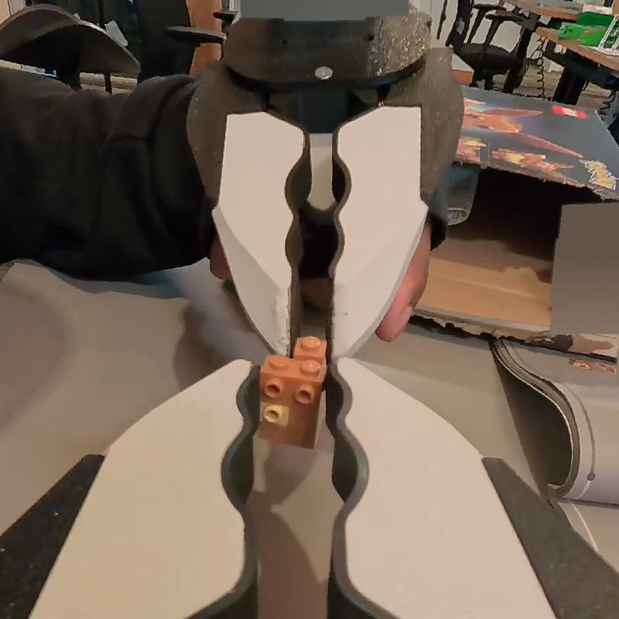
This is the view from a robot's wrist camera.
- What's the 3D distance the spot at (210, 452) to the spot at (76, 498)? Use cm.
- 2.3 cm
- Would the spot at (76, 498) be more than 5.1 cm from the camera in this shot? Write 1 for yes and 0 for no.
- 1
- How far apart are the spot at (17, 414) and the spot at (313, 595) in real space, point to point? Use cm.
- 16.1 cm
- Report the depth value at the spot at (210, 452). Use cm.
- 9.1 cm
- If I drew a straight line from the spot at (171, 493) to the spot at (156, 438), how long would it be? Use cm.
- 1.5 cm
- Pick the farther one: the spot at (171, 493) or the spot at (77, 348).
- The spot at (77, 348)
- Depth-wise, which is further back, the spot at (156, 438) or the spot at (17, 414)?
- The spot at (17, 414)
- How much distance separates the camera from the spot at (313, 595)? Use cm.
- 18.3 cm
